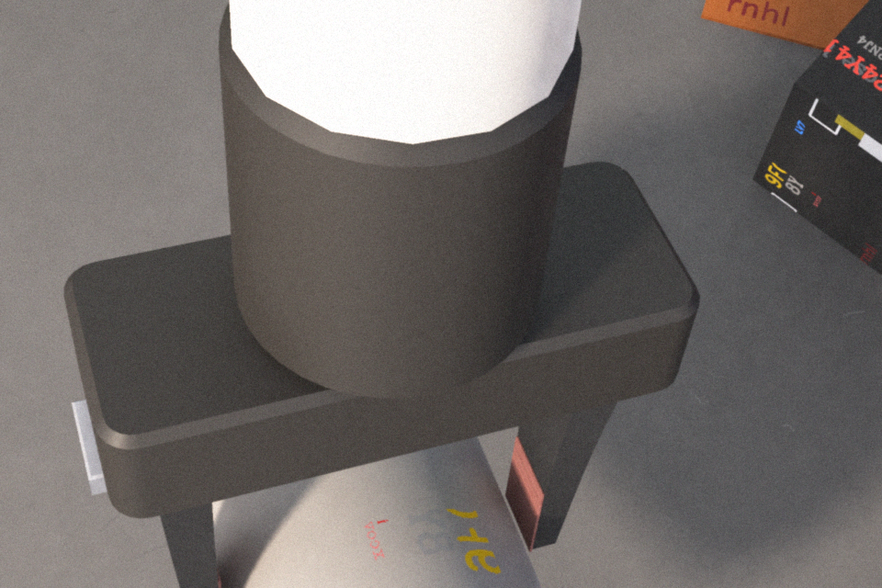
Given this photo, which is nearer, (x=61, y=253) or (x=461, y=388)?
(x=461, y=388)

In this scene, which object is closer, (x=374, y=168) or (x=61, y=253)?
(x=374, y=168)

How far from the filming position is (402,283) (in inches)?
8.93

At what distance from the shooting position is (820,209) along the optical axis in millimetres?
515

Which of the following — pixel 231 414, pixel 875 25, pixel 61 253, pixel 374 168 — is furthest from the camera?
pixel 61 253

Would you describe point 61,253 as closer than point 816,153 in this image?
No

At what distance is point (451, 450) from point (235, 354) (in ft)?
0.32

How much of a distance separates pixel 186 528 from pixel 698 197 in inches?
11.69

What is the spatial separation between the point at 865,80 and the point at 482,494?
214 millimetres

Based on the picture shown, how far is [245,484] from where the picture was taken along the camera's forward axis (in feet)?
0.87

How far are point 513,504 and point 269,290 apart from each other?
0.14 metres

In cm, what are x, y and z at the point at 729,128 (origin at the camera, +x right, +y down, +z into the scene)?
(10.8, -6.2, 54.5)

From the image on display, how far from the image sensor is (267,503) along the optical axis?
0.33m

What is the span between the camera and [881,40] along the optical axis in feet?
1.55

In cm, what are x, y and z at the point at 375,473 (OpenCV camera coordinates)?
(-1.5, 4.1, 32.9)

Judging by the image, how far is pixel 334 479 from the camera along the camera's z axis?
328mm

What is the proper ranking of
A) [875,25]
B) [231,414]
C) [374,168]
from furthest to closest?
[875,25], [231,414], [374,168]

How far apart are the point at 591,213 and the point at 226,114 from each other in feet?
0.29

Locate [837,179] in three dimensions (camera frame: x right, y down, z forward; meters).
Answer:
(0.135, -0.039, 0.493)

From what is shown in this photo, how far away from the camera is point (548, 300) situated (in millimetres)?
270

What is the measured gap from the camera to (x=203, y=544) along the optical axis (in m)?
0.30

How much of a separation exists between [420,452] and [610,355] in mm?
78

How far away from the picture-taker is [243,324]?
0.26 m
